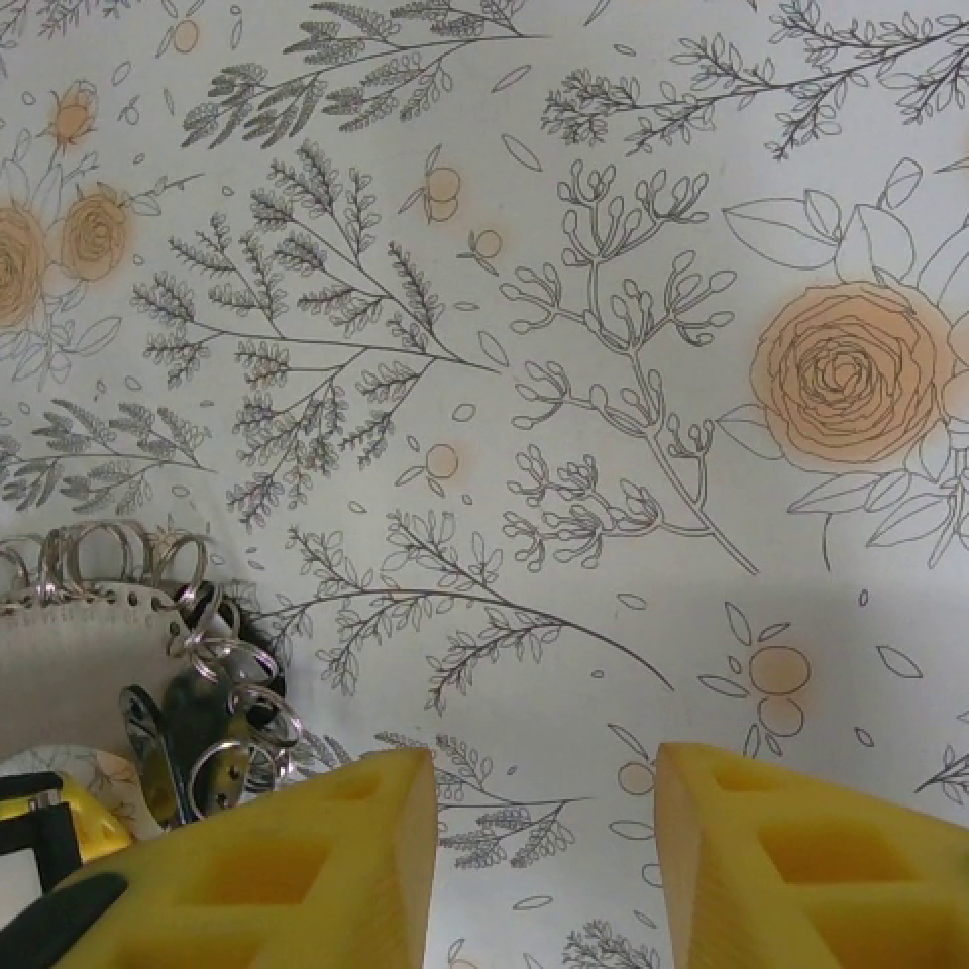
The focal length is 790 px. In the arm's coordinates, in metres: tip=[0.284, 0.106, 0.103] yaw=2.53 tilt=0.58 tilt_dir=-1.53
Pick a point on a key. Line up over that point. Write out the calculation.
Key: pixel (190, 737)
Going straight down, the gripper lands at: (691, 645)
Error right in the picture ≈ -0.141 m
Error up in the picture ≈ -0.033 m
Picture right, in the arm's axes = (cos(yaw), sin(yaw)) = (cos(2.53), sin(2.53)) = (-0.819, 0.574)
Picture up, in the arm's axes = (-sin(yaw), cos(yaw)) = (-0.574, -0.819)
Move = error right * picture right + error up * picture up = -0.141 * (-0.819, 0.574) + (-0.033) * (-0.574, -0.819) = (0.134, -0.054) m
New position = tip + move = (0.284, 0.106) + (0.134, -0.054) = (0.418, 0.052) m
Distance to move = sqrt(0.134^2 + (-0.054)^2) = 0.144 m
Lined up before the move (within 0.02 m)? 0.144 >= 0.02, so no
